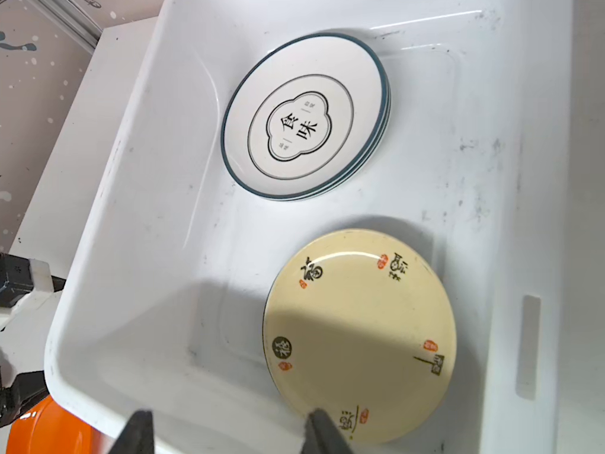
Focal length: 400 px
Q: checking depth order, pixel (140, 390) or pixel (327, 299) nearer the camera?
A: pixel (140, 390)
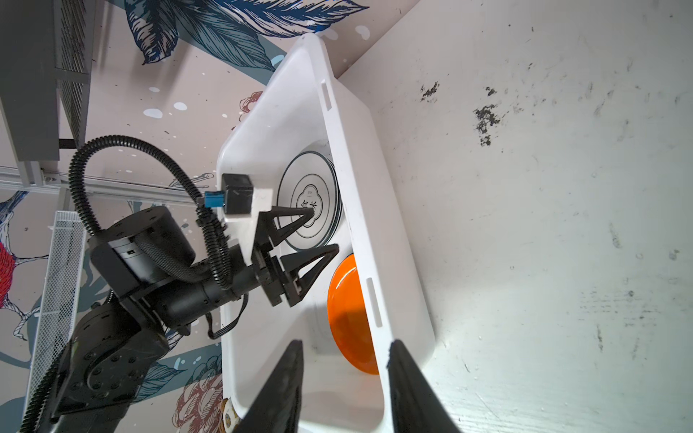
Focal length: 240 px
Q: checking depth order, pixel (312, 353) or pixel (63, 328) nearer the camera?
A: pixel (312, 353)
